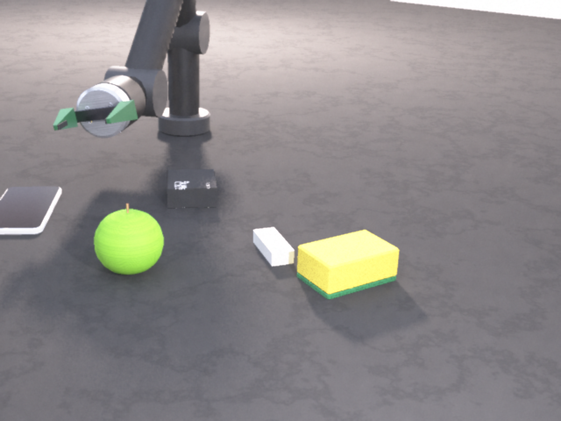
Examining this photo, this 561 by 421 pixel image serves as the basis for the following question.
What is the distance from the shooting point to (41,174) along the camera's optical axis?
1.136 m

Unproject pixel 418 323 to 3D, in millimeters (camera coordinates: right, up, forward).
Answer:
(142, -116, 756)

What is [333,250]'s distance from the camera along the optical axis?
0.819 metres

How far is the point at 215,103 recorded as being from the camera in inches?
63.25

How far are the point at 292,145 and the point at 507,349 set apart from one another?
0.695 meters

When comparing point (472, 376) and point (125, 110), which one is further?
point (125, 110)

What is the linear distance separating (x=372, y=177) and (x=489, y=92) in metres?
0.762

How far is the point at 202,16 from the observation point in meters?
1.301

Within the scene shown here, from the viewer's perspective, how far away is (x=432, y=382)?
2.161ft

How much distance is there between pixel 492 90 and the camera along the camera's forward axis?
1822 millimetres

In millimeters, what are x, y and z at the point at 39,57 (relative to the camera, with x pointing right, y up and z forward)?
(-665, 423, 2027)

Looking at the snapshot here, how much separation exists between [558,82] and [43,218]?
58.71 inches

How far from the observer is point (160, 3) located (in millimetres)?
1190

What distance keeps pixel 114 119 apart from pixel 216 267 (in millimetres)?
246

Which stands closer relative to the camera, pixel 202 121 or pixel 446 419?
pixel 446 419

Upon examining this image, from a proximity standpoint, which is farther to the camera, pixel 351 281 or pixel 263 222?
pixel 263 222

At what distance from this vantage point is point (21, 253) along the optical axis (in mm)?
875
